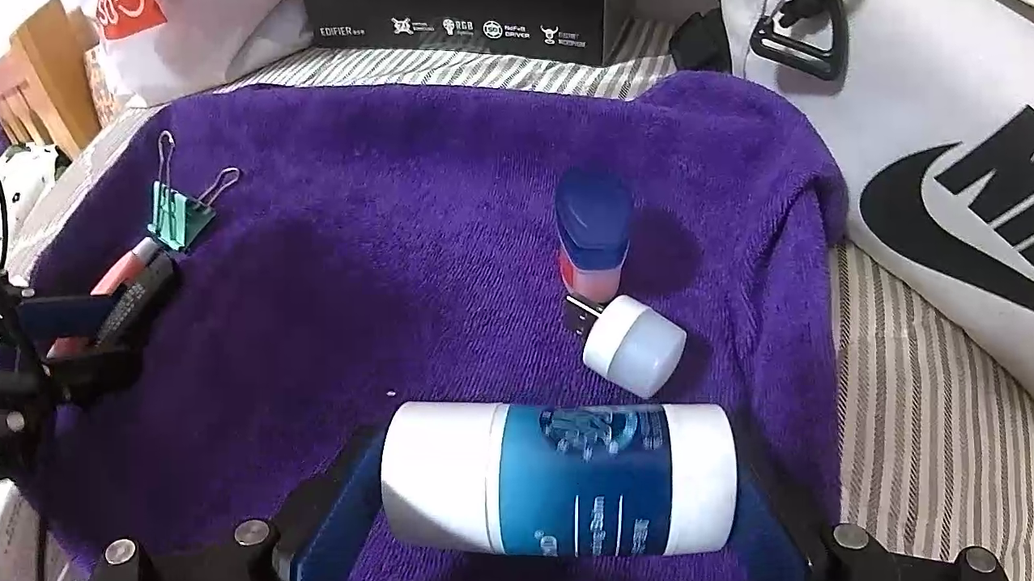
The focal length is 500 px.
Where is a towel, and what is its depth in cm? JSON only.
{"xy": [377, 260], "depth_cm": 17.4}
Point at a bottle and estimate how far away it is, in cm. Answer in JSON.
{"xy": [494, 479], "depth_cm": 9.4}
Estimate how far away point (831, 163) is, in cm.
14.1
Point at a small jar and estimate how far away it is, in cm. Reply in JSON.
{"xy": [593, 201], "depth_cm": 14.1}
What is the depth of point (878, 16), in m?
0.11
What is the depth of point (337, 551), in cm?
7.6
